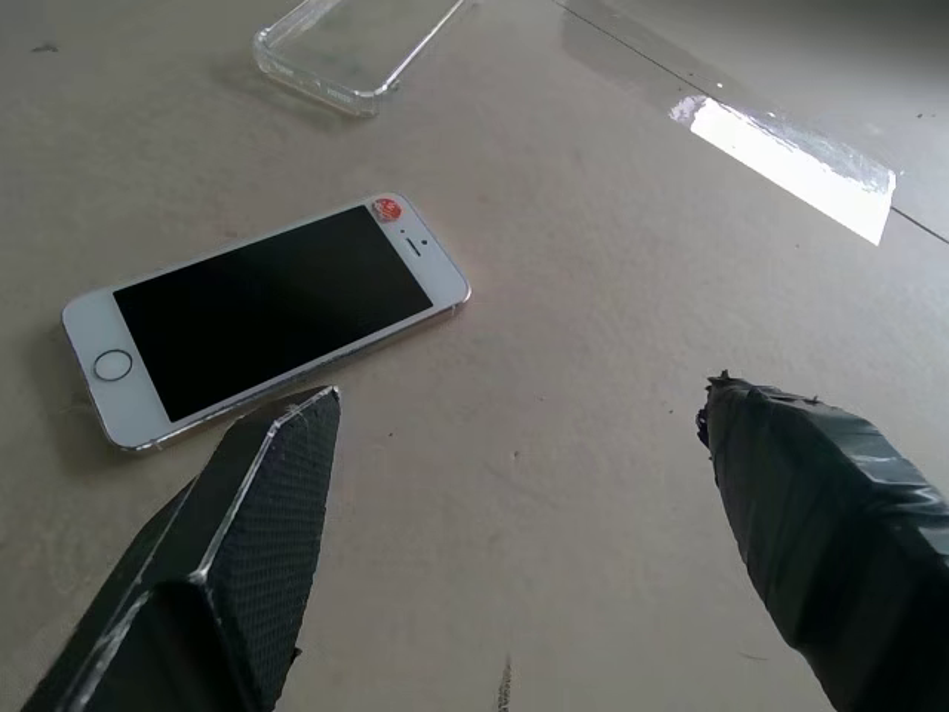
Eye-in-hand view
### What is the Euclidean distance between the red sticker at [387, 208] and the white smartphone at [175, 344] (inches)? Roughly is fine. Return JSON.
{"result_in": 3}

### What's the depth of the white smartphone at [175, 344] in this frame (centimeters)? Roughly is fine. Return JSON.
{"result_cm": 18}

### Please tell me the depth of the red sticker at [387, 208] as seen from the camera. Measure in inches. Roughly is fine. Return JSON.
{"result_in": 9}

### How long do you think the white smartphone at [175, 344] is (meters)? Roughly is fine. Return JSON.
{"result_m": 0.12}

